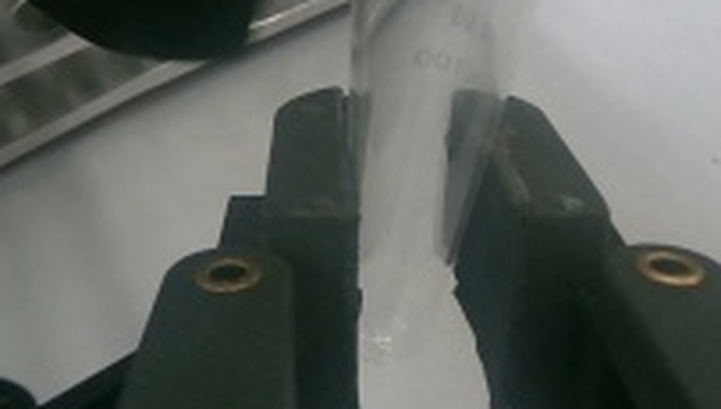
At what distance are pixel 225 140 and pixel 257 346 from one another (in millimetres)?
186

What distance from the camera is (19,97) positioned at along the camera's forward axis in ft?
0.780

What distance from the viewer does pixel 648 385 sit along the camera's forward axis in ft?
0.215

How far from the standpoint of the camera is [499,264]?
3.32 inches

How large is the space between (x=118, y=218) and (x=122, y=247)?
0.010m

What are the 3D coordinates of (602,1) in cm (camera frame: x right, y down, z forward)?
(8.4, -7.1, 26.8)

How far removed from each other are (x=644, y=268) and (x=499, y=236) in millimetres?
15

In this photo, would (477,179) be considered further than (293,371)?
Yes

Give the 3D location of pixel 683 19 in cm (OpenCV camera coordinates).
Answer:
(10.9, -6.3, 26.0)

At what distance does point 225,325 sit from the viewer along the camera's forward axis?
0.221ft

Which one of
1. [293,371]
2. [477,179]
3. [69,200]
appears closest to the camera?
[293,371]

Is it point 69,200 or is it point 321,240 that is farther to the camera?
point 69,200

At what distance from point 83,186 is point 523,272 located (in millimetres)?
189

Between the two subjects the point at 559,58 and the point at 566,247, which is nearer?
the point at 566,247

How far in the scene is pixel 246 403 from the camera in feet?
0.194

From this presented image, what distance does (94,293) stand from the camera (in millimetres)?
215

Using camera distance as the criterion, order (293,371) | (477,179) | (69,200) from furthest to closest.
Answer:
(69,200) > (477,179) > (293,371)

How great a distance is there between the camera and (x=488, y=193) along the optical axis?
87 millimetres

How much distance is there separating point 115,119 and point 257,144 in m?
0.051

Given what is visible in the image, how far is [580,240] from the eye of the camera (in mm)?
79

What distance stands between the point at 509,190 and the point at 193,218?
16.0cm

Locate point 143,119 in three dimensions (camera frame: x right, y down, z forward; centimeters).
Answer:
(-7.2, -2.8, 25.3)

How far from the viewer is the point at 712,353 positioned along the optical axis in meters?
0.065
